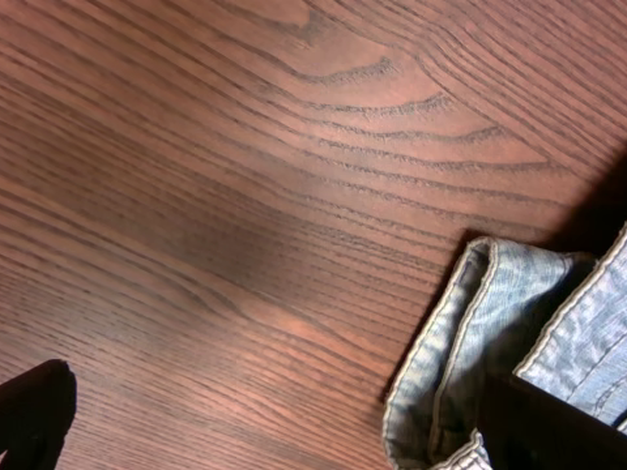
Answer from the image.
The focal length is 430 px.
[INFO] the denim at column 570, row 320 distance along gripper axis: 10.2cm
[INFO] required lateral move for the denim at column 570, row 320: Right
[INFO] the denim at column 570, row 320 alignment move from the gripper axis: Right: 14.7cm, down: 6.0cm
